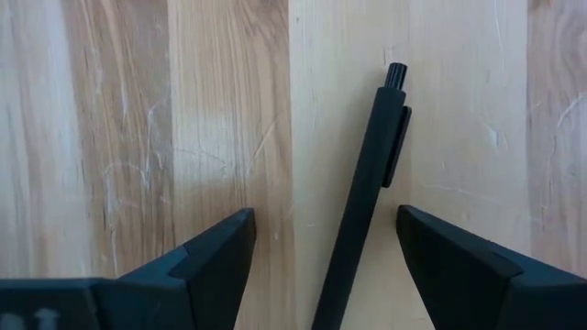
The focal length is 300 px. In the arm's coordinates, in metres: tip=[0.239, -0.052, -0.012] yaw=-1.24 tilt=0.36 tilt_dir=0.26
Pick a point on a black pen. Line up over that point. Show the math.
Black pen: pixel (372, 157)
Where the gripper would land: (323, 219)
Gap right in the image ≈ 0.016 m
Gap up in the image ≈ 0.022 m
Image right, in the arm's axes = (cos(yaw), sin(yaw)) = (cos(-1.24), sin(-1.24)) = (0.325, -0.946)
Image up, in the arm's axes = (-sin(yaw), cos(yaw)) = (0.946, 0.325)
Move = gap right × image right + gap up × image up = 0.016 × (0.325, -0.946) + 0.022 × (0.946, 0.325) = (0.026, -0.008) m
Target = tip + move = (0.239, -0.052) + (0.026, -0.008) = (0.265, -0.060) m
Distance to move = √(0.026² + (-0.008)²) = 0.027 m
Lined up to begin with (within 0.02 m)? 0.027 ≥ 0.02, so no
